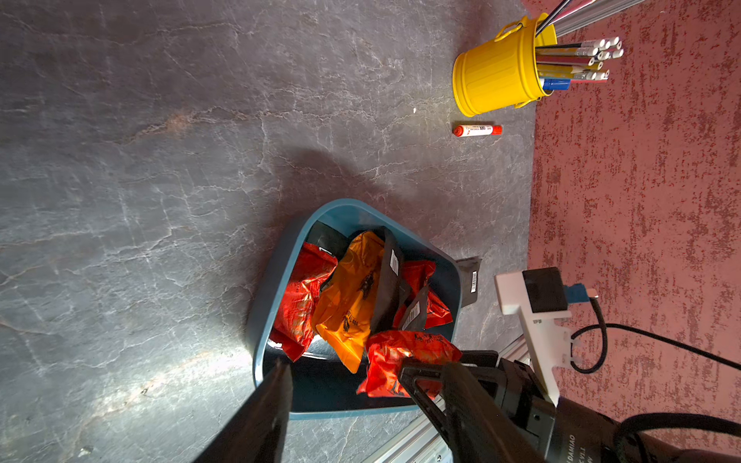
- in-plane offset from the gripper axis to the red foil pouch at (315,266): 4.4 centimeters to the left / 3.7 centimeters down
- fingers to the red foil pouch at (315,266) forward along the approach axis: 12.1 centimeters
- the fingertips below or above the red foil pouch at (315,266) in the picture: below
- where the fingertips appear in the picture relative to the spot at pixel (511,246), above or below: below
